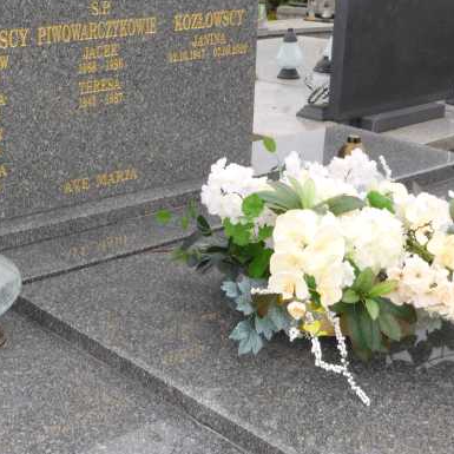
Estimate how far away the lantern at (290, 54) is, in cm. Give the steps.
Endpoints: (290, 27), (288, 80)
Physical size ≈ 28.6 cm
Apparent size = √((290 - 288)² + (80 - 27)²) = 53 px
Focal length ≈ 980 px
Depth = focal length × physical size / apparent size = 980 × 28.6 / 53 = 528.8 cm
